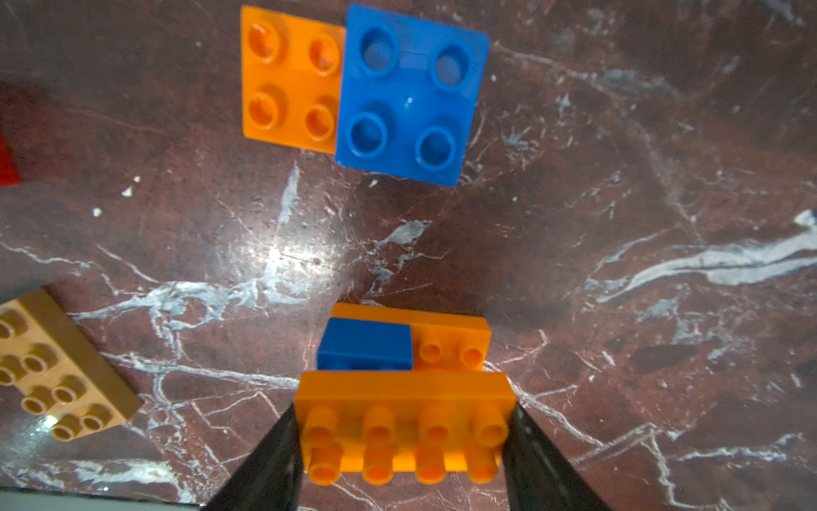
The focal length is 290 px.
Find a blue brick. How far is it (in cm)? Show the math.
Position in the image: (412, 62)
Opposite edges: (342, 83), (473, 111)
Size in the image = √((473 − 342)² + (111 − 83)²) = 134 px
Real size ≈ 3.1 cm
Distance = focal length × real size ÷ size in the image = 290 × 3.1 ÷ 134 = 6.7 cm
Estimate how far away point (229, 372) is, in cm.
13.3
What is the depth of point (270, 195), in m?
0.104
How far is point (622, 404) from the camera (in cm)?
14.1
